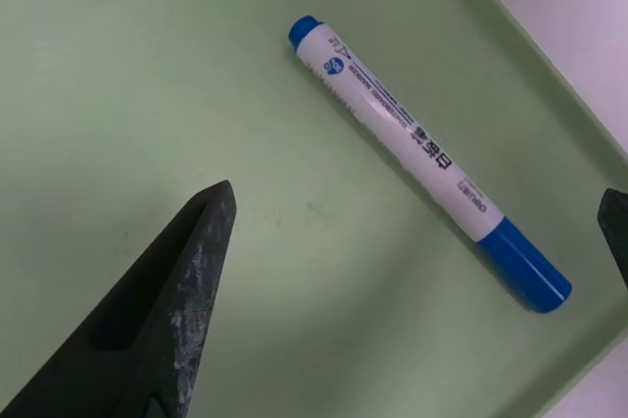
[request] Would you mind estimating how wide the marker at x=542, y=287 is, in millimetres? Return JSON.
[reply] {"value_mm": 14}
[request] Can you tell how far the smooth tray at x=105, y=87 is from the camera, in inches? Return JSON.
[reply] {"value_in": 7}
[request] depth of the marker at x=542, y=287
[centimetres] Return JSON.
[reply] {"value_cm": 19}
